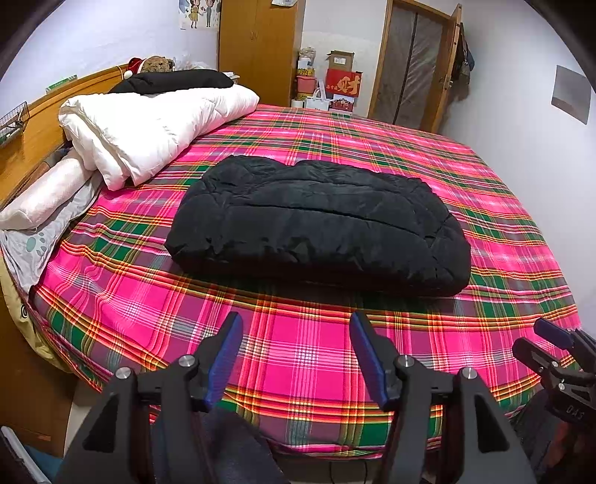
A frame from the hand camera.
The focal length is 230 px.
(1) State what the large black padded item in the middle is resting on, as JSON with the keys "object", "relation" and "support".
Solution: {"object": "black padded item", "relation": "on", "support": "bed with a plaid cover"}
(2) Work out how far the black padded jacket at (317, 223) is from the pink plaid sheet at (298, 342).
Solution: 15.9 cm
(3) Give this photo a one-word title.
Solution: Bedroom
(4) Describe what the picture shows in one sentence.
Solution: A bed with a bright pink plaid cover holds a folded black padded item and a bundled white duvet, with robot grippers in the foreground and a wooden door and stacked boxes behind.
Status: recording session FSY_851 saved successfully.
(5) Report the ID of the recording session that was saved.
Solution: The saved recording session is FSY_851.
